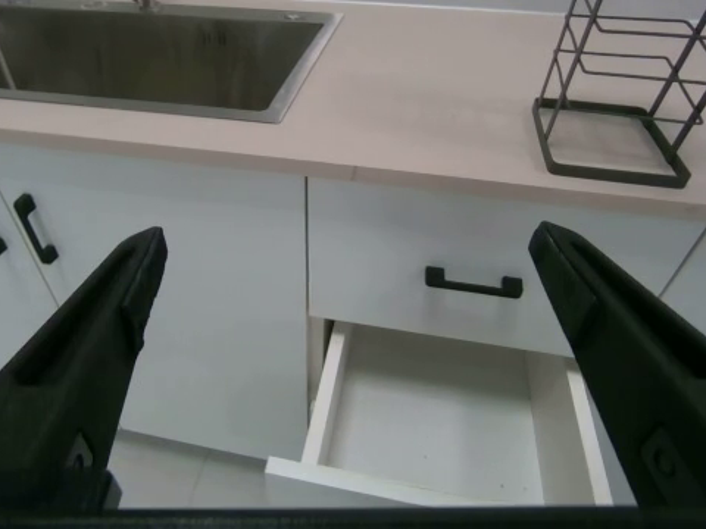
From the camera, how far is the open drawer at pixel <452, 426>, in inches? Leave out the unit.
27.9
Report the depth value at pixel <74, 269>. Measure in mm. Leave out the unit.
620
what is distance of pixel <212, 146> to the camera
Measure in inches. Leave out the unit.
18.2
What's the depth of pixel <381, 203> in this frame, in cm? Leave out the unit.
48.8
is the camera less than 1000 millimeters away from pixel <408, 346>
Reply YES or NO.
YES
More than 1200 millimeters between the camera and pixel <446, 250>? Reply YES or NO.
NO
